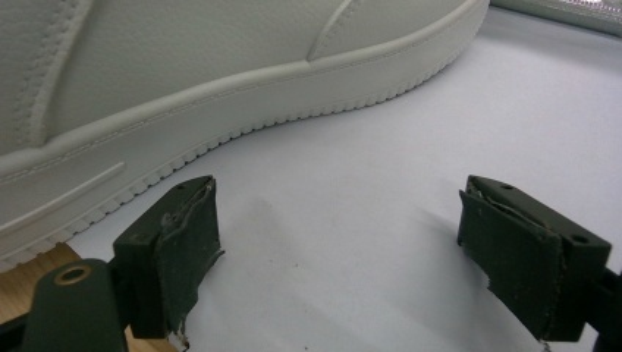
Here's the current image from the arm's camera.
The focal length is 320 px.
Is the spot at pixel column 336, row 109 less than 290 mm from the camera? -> yep
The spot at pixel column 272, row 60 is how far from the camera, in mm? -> 106 mm
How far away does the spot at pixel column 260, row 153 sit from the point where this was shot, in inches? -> 5 in
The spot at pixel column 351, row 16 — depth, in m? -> 0.11 m
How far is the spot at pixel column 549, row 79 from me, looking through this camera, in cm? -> 16 cm
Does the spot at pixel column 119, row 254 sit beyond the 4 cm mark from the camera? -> yep
